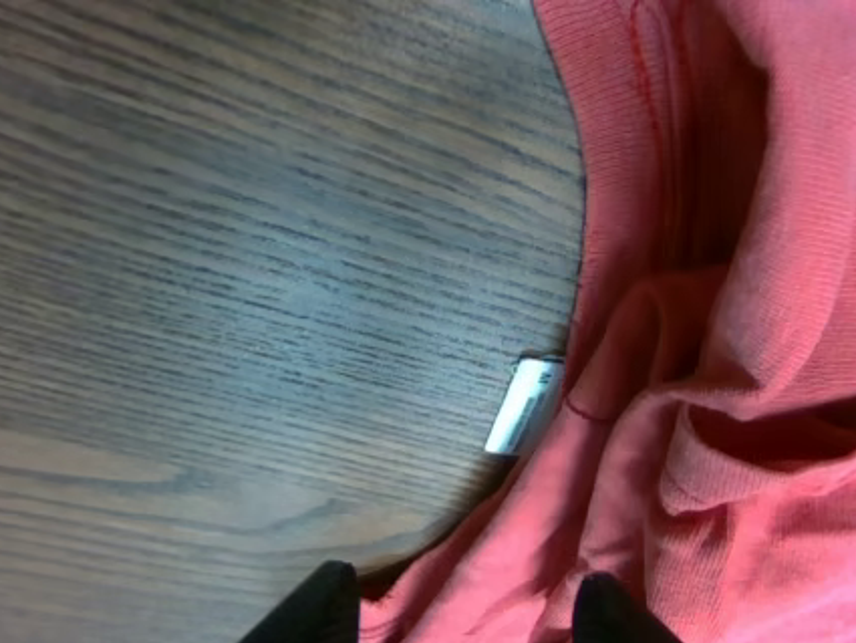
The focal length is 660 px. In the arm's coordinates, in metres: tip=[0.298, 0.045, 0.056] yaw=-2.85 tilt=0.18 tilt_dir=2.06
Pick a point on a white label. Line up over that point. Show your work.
White label: pixel (530, 402)
Going straight down, the gripper lands at: (457, 338)
Gap right in the image ≈ 0.017 m
Gap up in the image ≈ -0.020 m
Image right, in the arm's axes = (cos(yaw), sin(yaw)) = (cos(-2.85), sin(-2.85)) = (-0.958, -0.287)
Image up, in the arm's axes = (-sin(yaw), cos(yaw)) = (0.287, -0.958)
Move = gap right × image right + gap up × image up = 0.017 × (-0.958, -0.287) + (-0.020) × (0.287, -0.958) = (-0.022, 0.014) m
Target = tip + move = (0.298, 0.045) + (-0.022, 0.014) = (0.276, 0.059) m
Length of the move = √((-0.022)² + 0.014²) = 0.026 m
Lined up before moving (within 0.02 m)? 0.026 ≥ 0.02, so no
